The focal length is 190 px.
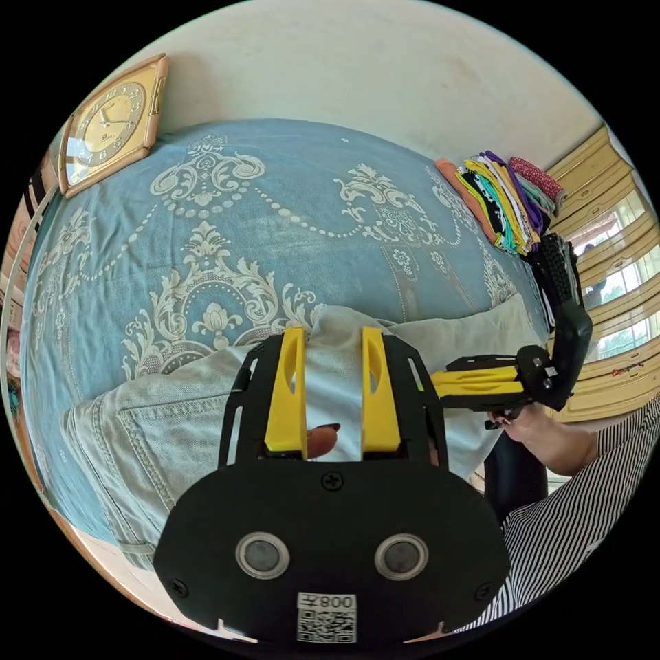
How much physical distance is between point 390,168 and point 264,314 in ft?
2.236

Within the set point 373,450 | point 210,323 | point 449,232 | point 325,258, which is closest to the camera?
point 373,450

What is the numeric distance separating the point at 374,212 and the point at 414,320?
290 mm

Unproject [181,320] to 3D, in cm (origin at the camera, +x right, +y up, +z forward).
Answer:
(-23.2, 2.6, 24.0)

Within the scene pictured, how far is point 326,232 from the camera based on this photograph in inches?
14.01

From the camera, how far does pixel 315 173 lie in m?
0.390

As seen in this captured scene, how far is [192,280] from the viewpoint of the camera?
0.846ft

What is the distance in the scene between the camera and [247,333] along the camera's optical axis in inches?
10.64

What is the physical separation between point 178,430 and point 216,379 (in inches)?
3.55

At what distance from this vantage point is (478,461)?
314 millimetres

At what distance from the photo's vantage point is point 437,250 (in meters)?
0.467

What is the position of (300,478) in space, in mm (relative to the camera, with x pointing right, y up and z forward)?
(-10, -42, 48)

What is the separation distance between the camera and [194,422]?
0.194m

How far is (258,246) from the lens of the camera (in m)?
0.305

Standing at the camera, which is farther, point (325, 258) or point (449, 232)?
point (449, 232)

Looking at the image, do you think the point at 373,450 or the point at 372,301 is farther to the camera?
the point at 372,301

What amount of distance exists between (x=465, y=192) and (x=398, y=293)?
2.679 ft

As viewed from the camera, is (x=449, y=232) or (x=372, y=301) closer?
(x=372, y=301)

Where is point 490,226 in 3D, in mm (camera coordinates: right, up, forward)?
(709, 499, 607)

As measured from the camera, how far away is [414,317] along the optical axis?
1.230ft

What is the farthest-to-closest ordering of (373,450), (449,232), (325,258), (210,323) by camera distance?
(449,232), (325,258), (210,323), (373,450)

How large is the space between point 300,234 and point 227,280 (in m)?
0.161

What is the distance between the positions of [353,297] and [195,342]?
10.60 inches
